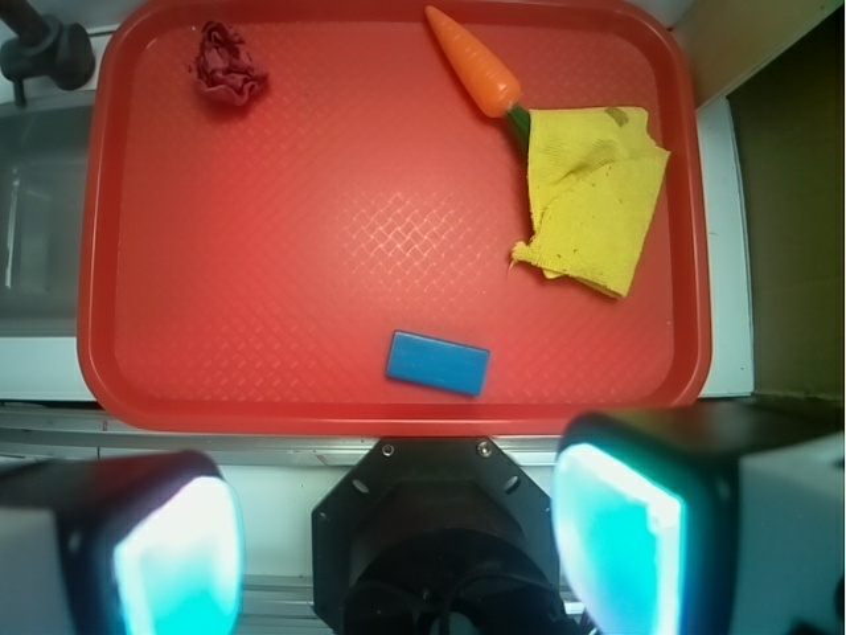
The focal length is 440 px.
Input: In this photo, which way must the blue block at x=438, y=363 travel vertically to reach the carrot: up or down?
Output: Up.
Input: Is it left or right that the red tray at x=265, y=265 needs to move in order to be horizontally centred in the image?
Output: Right.
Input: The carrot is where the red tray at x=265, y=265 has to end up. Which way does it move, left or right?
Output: Right.
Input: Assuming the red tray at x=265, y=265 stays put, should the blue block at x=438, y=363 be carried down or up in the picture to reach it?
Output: Up.
